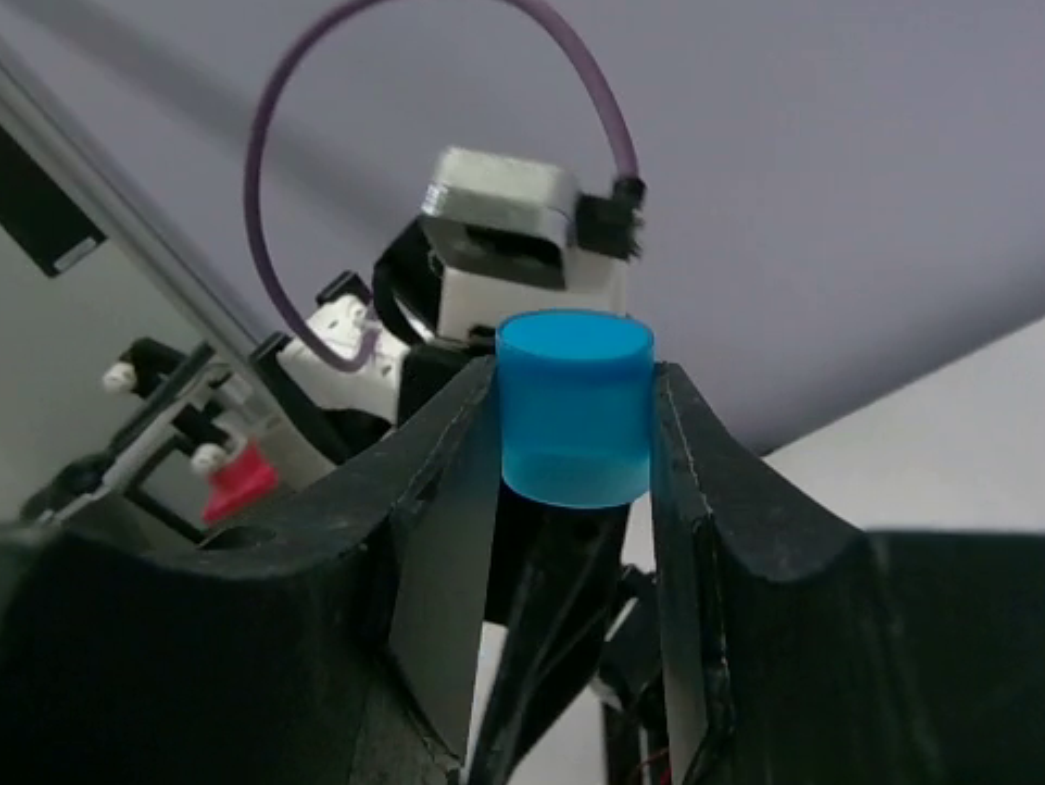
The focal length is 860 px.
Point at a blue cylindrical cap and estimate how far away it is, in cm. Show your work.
Pixel: (574, 372)
Edge pixels: (574, 312), (574, 507)
Size in pixels = 507 − 312 = 195 px
Actual size ≈ 3.3 cm
Distance = focal length × actual size / size in pixels = 860 × 3.3 / 195 = 14.6 cm
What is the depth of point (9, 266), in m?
2.200
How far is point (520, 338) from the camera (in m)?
0.140
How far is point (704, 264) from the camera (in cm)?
83.4
